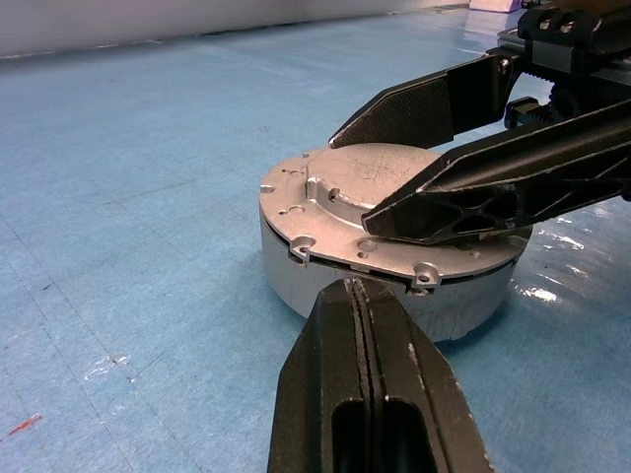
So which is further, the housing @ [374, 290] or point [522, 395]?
point [522, 395]
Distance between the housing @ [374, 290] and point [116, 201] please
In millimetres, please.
approximately 163 mm
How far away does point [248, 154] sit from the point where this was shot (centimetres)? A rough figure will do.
approximately 25 cm
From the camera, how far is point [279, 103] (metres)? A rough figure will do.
approximately 0.33 m
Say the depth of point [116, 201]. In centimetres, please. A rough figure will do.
approximately 20 cm
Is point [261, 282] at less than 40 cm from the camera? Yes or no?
yes
